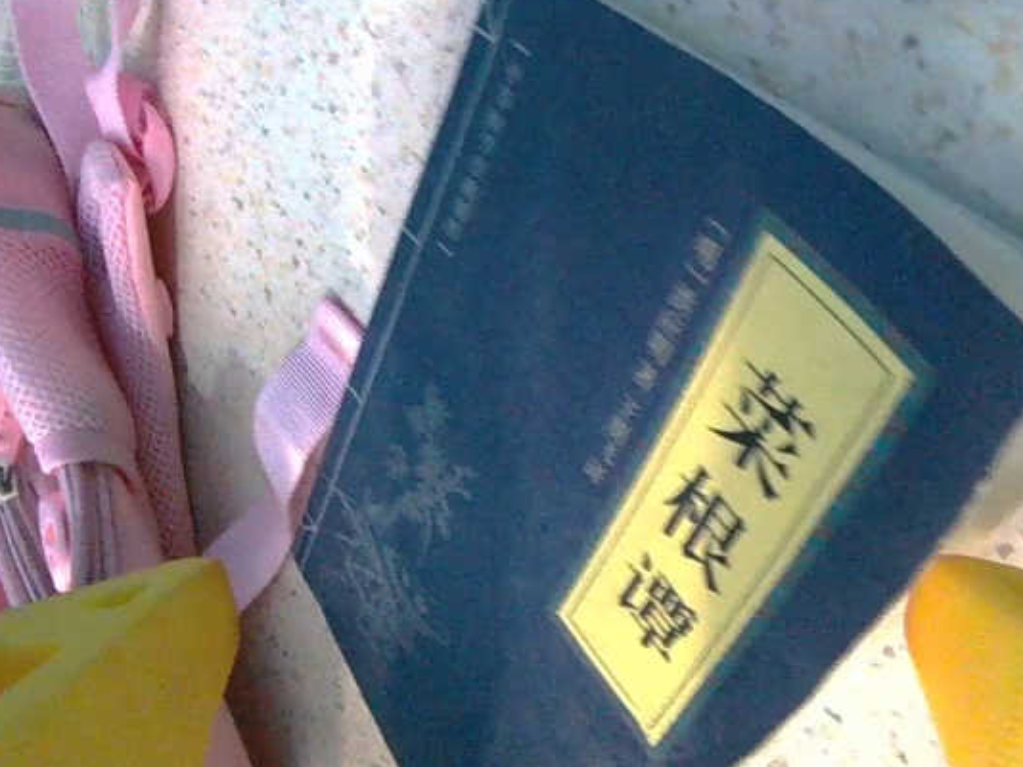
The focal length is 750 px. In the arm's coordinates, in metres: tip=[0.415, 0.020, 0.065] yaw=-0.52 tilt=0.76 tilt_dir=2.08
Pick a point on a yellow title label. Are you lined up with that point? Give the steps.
Yellow title label: pixel (738, 484)
Spot straight below the gripper: (708, 516)
Error right in the image ≈ 0.005 m
Error up in the image ≈ 0.007 m
Image right, in the arm's axes = (cos(yaw), sin(yaw)) = (cos(-0.52), sin(-0.52)) = (0.868, -0.497)
Image up, in the arm's axes = (-sin(yaw), cos(yaw)) = (0.497, 0.868)
Move = error right × image right + error up × image up = 0.005 × (0.868, -0.497) + 0.007 × (0.497, 0.868) = (0.008, 0.004) m
Goal = tip + move = (0.415, 0.020) + (0.008, 0.004) = (0.423, 0.024) m
Length of the move = √(0.008² + 0.004²) = 0.009 m
Lined up (within 0.02 m)? 0.009 < 0.02, so yes
